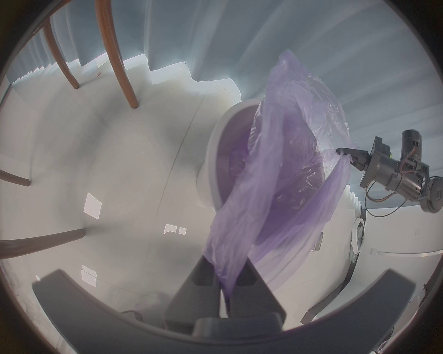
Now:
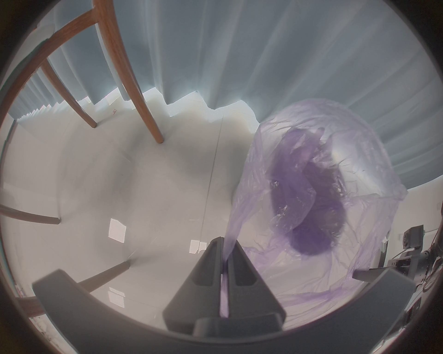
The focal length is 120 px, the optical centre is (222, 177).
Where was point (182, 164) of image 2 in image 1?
[151, 132]
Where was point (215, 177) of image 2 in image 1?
[184, 150]
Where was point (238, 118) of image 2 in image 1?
[223, 96]
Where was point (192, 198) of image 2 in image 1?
[155, 168]
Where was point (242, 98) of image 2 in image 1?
[230, 76]
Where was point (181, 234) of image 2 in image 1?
[138, 206]
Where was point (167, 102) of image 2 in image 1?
[151, 69]
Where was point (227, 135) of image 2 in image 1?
[206, 110]
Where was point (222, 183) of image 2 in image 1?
[190, 158]
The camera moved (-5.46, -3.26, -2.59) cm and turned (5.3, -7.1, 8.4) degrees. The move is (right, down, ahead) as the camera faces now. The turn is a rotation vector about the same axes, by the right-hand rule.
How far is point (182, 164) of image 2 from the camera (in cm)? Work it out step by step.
In image 1: (151, 132)
Lens distortion: too large to triangulate
Depth by eye ≈ 36.8 cm
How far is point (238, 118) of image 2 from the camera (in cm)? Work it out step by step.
In image 1: (223, 96)
Lens distortion: too large to triangulate
Depth by eye ≈ 46.3 cm
